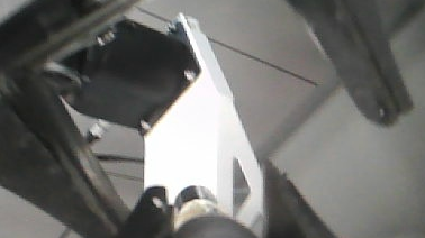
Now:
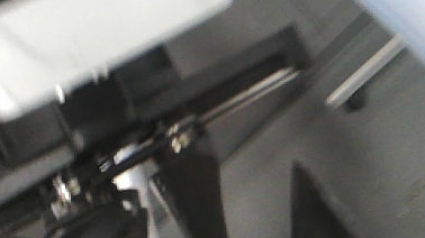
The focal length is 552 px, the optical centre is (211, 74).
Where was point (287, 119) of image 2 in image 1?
[407, 33]
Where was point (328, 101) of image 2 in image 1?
out of view
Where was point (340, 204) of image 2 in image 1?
on the gripper
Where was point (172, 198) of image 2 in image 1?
moved
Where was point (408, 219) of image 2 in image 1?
out of view
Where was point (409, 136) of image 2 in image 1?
out of view
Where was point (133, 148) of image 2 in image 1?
moved
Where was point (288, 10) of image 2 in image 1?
out of view
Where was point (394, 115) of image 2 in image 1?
out of view
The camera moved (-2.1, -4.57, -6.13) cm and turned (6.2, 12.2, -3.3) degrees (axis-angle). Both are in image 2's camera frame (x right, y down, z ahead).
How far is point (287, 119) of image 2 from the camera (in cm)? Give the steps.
Match in image 1: (407, 33)
Lens distortion: small
With the camera's turn undone = (407, 33) rotated by (-6.2, -12.2, 3.3) degrees = (282, 101)
Shift in y = 101 - 119 = -18 px
Pixels from centre = 101 - 74 = 27 px
Depth = (focal length * move down - pixels from centre * move ahead) / shift = (552 * (-4.57) - 27 * (-6.13)) / (-18) = (-2522.64 - (-165.51)) / (-18) = -2357.13 / (-18) = 131.0 cm
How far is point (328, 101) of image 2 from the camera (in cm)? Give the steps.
Match in image 1: out of view, so can't triangulate
Estimated depth: about 121.7 cm
